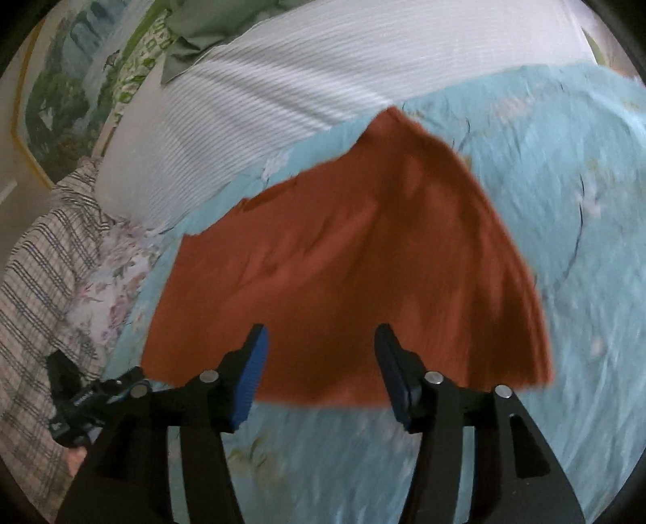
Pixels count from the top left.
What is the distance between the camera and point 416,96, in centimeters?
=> 33.0 cm
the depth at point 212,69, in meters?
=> 0.317 m
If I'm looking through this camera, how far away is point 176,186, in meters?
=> 0.523 m
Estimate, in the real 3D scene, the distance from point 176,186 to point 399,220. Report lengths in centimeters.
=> 56.0 cm
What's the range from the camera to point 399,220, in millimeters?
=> 195 mm
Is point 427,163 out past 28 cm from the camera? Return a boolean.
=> False
